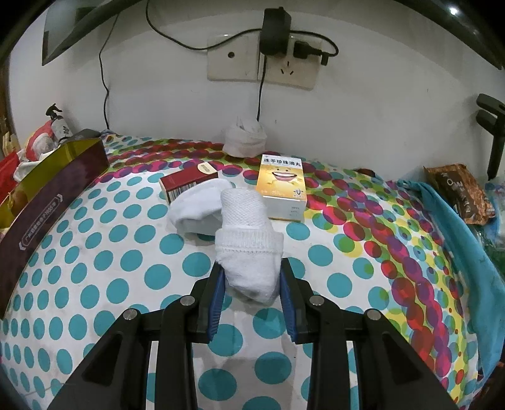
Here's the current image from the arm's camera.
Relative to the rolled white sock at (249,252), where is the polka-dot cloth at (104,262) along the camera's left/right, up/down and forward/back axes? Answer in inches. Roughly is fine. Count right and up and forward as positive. [-6, -1, 1]
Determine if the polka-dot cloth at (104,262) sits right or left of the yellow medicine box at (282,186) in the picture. left
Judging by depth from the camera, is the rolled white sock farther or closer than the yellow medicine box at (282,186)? closer
